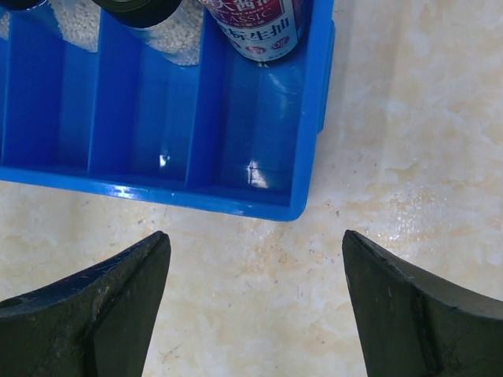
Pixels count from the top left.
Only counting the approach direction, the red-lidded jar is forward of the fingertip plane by 12.9 cm.
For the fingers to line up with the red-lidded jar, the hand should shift 0.2 cm right.
